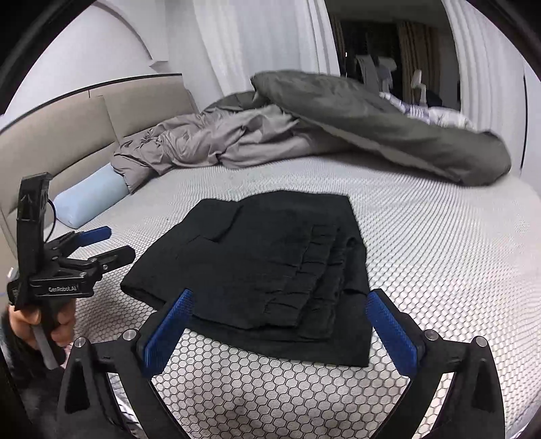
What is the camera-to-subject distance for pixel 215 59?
1618 mm

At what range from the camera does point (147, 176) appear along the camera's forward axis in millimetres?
809

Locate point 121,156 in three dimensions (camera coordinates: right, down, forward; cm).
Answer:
(-71.4, -34.1, 70.9)

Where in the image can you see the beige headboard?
(68,135)

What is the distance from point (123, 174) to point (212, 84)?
1829mm

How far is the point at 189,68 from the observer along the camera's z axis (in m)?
1.697

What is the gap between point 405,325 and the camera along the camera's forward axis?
0.233 feet

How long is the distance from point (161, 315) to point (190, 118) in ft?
3.563

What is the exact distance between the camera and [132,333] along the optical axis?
0.063m

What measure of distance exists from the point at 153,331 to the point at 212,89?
256.0cm

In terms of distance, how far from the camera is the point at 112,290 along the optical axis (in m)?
0.277

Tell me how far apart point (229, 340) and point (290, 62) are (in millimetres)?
2318

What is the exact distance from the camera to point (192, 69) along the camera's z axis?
1.708 m

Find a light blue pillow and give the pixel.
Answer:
(88,199)

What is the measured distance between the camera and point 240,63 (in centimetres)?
168.1

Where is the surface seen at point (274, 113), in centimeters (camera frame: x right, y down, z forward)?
(-1.2, -45.6, 71.6)
